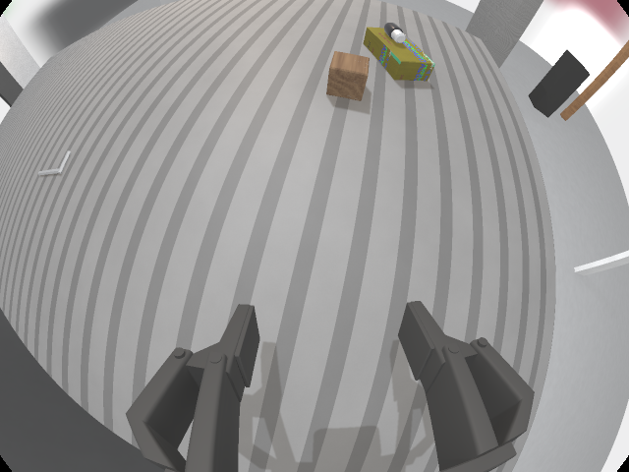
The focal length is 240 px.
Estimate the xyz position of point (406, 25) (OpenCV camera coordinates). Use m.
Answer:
(0.153, -0.351, 0.266)

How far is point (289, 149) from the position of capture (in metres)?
0.17

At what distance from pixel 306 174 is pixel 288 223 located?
3.9 centimetres

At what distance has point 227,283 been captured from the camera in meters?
0.14

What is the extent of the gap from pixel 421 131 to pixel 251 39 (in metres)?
0.24

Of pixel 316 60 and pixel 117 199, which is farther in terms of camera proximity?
pixel 316 60

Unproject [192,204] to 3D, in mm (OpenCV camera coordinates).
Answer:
(-89, -23, 157)

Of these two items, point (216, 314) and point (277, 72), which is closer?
point (216, 314)

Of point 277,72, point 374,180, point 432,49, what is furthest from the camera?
point 432,49

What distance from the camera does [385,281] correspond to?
148 millimetres

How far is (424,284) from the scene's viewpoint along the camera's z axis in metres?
0.15

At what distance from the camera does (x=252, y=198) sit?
16.0cm

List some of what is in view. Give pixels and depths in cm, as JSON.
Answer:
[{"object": "hex key", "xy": [57, 171], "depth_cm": 15.8}, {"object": "cube", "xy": [348, 76], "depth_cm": 16.8}, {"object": "plug", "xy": [394, 32], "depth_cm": 18.2}, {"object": "box", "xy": [398, 56], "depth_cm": 18.4}]

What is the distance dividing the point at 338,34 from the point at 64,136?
1.333ft

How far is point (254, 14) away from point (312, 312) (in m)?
0.43

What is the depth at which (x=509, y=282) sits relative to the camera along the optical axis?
0.15 m

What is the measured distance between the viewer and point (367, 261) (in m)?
0.15

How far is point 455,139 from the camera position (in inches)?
7.43
